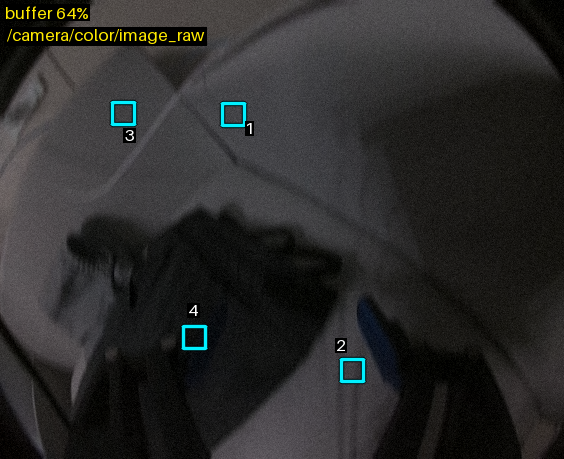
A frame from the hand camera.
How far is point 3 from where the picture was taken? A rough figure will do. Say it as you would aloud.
Twenty-nine centimetres
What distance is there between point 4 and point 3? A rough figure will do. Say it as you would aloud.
Forty-seven centimetres
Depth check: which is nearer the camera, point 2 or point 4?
Point 4
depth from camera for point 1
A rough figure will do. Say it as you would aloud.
Twenty-one centimetres
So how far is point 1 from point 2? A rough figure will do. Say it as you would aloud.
Twenty-seven centimetres
